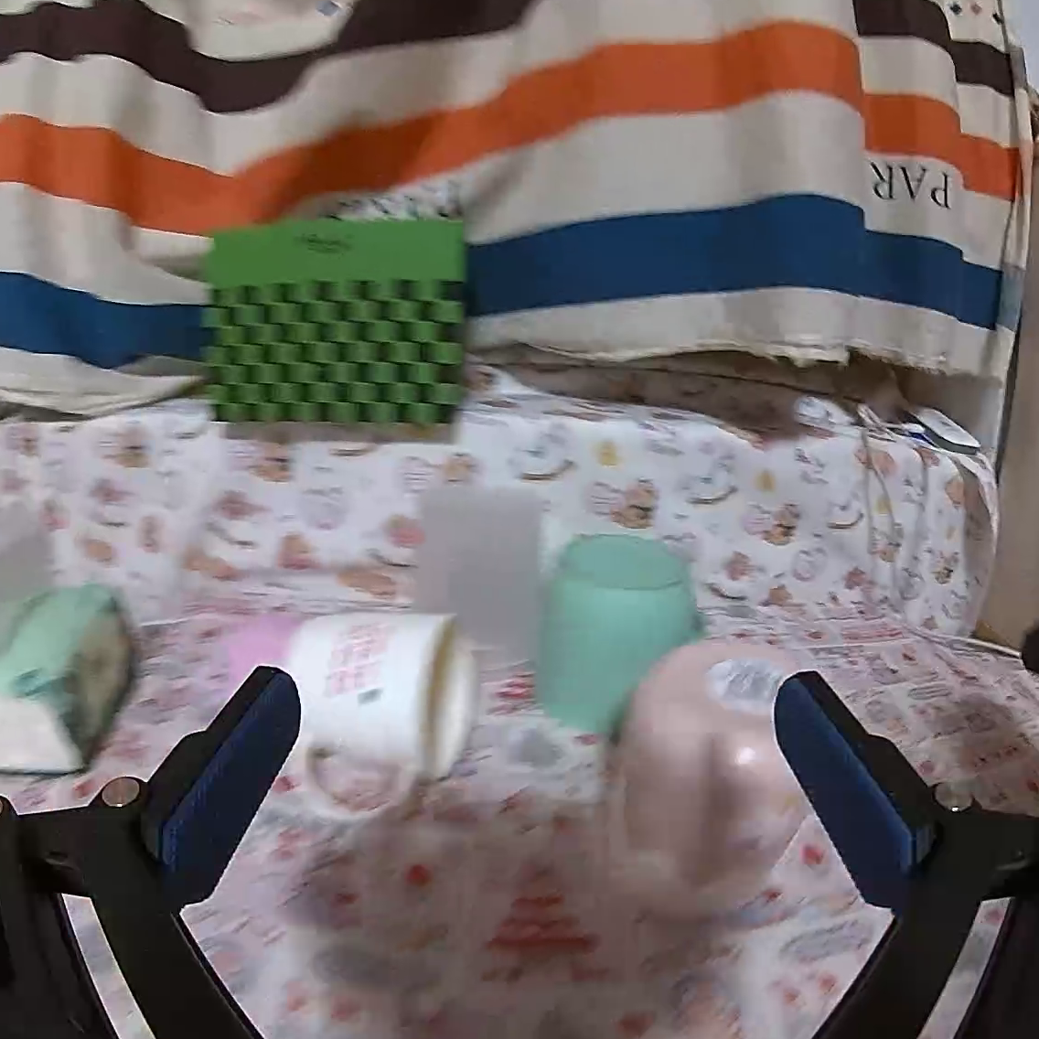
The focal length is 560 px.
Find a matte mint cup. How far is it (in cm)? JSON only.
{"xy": [610, 620], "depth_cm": 27.7}
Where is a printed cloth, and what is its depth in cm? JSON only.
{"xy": [536, 949], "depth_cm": 16.1}
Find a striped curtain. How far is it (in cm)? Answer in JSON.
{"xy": [444, 100], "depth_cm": 36.9}
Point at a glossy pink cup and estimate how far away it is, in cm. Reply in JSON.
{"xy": [709, 776], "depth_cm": 15.6}
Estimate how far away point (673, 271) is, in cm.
37.3
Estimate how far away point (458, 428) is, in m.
0.38
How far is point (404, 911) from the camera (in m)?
0.17
